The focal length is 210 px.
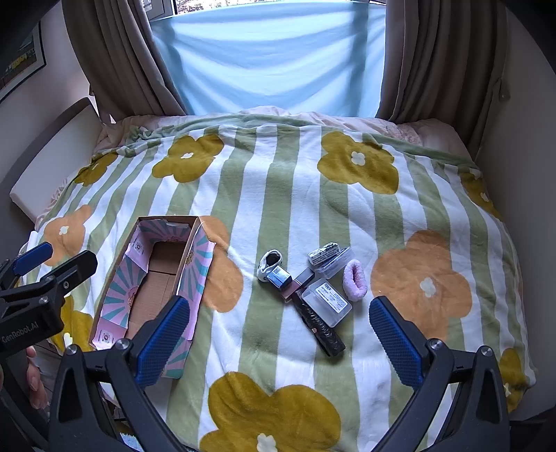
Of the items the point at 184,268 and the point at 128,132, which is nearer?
the point at 184,268

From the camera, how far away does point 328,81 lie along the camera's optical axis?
832mm

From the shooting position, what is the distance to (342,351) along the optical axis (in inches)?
13.33

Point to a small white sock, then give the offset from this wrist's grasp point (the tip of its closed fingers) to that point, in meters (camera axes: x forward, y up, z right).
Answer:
(269, 264), offset (0.299, -0.022, -0.018)

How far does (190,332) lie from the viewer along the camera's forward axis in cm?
34.6

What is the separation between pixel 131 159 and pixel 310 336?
3.079 ft

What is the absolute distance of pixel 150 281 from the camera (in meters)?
0.42

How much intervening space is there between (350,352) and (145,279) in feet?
1.54

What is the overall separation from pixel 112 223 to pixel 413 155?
99.7 cm

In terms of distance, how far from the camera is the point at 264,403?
27.0cm

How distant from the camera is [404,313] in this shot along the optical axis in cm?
35.5

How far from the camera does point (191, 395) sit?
0.28 m

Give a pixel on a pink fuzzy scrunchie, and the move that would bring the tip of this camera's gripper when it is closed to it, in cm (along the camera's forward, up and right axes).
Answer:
(354, 281), offset (25.9, -5.1, 14.8)

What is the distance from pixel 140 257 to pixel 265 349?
0.34 m

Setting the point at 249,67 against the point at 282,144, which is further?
the point at 249,67

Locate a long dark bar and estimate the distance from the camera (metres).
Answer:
(321, 329), 0.349 metres

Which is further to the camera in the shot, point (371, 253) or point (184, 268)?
point (371, 253)

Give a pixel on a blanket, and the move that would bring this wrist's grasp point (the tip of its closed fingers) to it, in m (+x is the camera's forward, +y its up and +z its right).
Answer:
(288, 195), offset (0.390, 0.137, 0.026)

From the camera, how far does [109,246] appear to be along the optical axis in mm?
469

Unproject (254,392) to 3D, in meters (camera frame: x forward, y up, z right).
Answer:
(0.284, -0.263, -0.039)

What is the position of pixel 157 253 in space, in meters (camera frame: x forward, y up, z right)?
(0.460, -0.043, -0.296)

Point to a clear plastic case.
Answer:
(325, 301)
